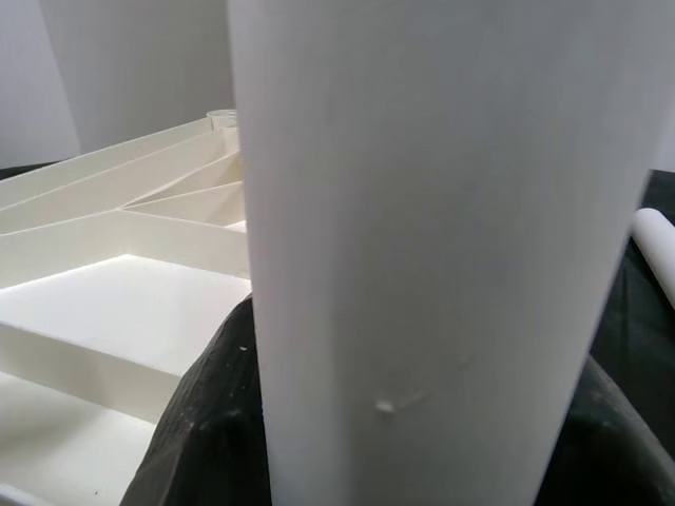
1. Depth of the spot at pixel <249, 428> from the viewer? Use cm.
5.7 cm.
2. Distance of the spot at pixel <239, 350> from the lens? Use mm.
65 mm.
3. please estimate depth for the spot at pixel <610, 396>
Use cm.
6.0 cm.
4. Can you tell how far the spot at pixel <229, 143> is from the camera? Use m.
0.431 m.
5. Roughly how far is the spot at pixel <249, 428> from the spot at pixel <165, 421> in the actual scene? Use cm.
1.3 cm.
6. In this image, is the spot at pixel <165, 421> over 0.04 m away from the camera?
Yes.
